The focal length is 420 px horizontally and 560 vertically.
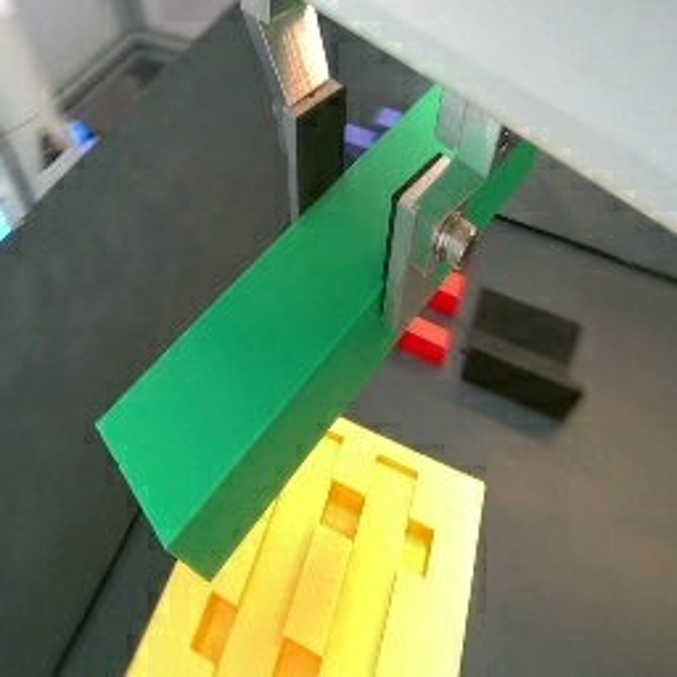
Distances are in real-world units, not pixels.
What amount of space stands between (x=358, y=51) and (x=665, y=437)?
1.822 ft

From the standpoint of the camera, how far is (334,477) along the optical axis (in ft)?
1.226

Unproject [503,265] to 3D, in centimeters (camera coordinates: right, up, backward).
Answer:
(23.9, 7.8, -56.8)

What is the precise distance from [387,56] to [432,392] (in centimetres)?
39.4

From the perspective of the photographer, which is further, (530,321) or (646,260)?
(646,260)

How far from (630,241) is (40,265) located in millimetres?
696

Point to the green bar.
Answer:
[292, 347]

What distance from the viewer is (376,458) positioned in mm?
387

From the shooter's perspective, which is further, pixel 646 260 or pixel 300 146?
pixel 646 260

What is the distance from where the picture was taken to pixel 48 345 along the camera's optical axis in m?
0.365

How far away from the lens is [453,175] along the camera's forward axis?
0.118m

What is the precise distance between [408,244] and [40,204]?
0.387 metres

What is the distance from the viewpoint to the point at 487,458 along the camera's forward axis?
17.31 inches

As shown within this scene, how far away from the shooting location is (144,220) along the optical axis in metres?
0.442

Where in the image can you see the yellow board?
[398, 591]

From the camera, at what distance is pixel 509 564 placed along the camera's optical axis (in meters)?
0.390

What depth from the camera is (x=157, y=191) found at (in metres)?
0.456

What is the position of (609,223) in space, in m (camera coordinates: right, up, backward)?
(0.382, 0.121, -0.562)

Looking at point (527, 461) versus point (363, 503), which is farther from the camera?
point (527, 461)
